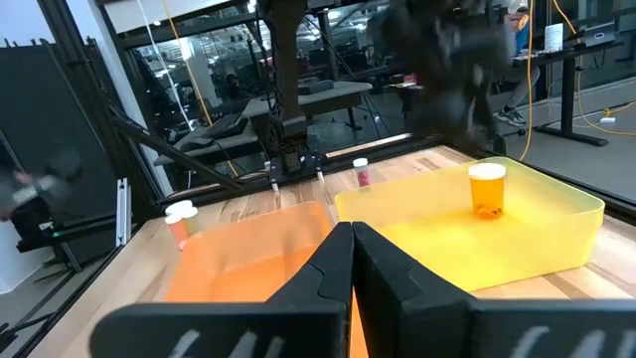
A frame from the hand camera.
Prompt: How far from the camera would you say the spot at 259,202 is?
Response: approximately 68.5 centimeters

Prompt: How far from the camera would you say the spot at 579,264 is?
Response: approximately 32.3 centimeters

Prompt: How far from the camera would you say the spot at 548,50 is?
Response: approximately 255.7 centimeters

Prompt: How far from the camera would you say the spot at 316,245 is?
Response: approximately 47.0 centimeters

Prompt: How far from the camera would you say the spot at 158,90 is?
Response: approximately 357.8 centimeters

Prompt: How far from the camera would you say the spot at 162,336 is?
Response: approximately 3.6 centimeters

